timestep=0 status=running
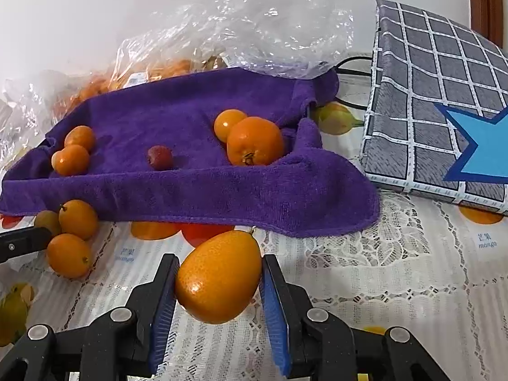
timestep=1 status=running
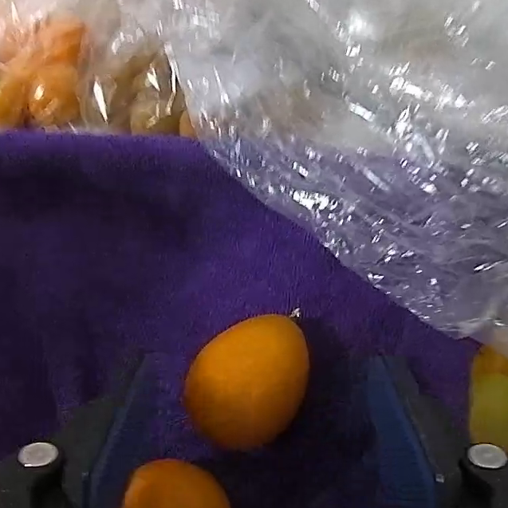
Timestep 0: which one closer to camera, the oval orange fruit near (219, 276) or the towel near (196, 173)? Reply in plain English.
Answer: It looks like the oval orange fruit is nearer.
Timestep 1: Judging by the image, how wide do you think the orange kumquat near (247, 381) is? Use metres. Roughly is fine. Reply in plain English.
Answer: That'd be about 0.04 m.
